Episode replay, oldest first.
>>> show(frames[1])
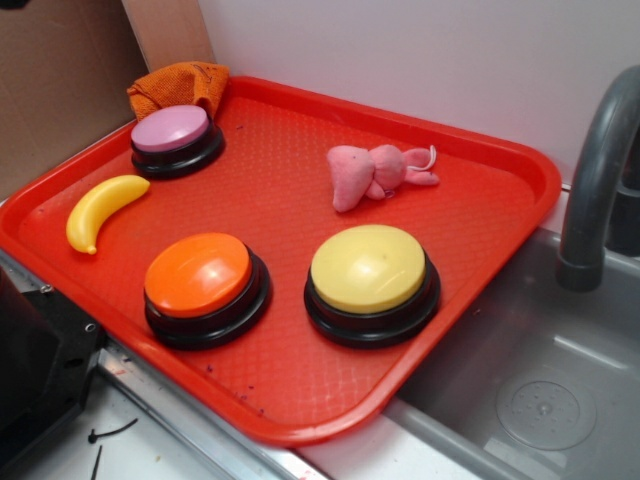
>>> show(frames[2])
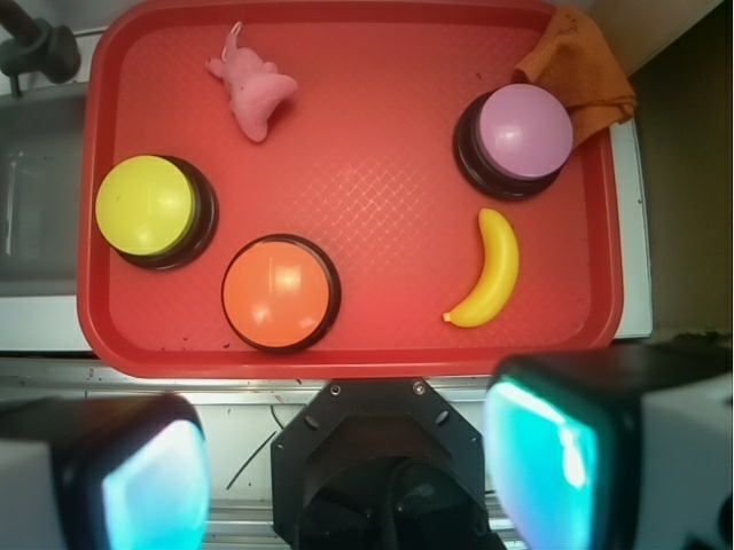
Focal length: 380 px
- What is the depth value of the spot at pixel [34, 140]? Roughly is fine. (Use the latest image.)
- roughly 30 centimetres
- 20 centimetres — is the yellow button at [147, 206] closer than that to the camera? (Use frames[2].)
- no
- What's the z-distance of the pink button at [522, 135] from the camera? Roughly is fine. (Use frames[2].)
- roughly 26 centimetres
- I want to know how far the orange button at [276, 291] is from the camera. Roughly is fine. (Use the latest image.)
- roughly 26 centimetres
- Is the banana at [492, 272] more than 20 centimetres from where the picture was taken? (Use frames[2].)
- yes
